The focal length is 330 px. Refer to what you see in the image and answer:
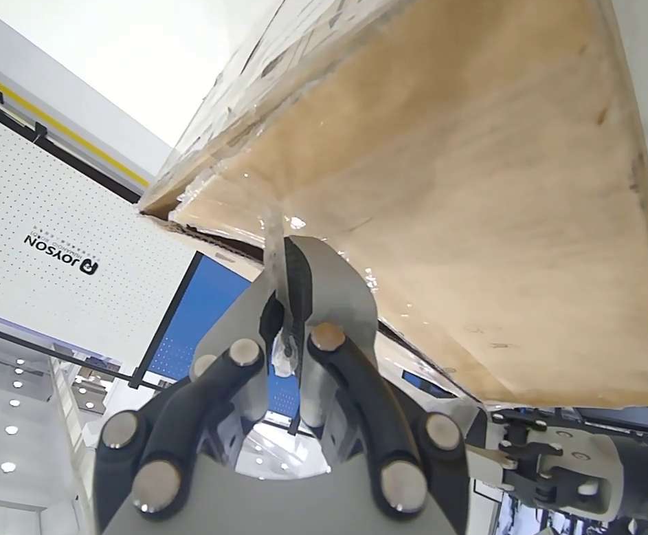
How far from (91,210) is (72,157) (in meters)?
0.328

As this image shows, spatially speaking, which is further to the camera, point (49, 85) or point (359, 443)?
point (49, 85)

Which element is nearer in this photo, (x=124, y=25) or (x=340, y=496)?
(x=340, y=496)

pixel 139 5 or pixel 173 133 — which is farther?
pixel 173 133

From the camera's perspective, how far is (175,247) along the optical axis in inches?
85.11

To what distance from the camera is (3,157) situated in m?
1.521

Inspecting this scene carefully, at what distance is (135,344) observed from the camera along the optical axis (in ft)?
6.451

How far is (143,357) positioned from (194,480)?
228.8cm

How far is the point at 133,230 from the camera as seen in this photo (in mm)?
1978

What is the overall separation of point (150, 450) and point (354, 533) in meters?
0.041

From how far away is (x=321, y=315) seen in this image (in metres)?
0.092

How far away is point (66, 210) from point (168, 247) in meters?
0.618

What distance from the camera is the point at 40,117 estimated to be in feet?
5.191

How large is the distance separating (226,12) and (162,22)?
65 millimetres

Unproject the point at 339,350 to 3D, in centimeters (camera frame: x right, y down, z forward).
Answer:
(0.3, 2.1, 8.2)

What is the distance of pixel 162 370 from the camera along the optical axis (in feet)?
6.798

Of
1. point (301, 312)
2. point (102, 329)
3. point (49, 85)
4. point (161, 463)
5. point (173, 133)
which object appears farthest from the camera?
point (102, 329)

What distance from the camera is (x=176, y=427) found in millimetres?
67

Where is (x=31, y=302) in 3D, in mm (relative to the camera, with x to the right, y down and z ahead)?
(-1558, 207, 1611)

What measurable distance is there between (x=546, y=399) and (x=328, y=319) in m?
0.251

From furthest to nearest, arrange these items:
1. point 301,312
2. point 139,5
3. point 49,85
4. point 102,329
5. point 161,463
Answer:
point 102,329 → point 49,85 → point 139,5 → point 301,312 → point 161,463

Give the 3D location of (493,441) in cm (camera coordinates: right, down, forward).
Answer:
(13.8, 14.6, 29.0)

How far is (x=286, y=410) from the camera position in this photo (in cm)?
247.3
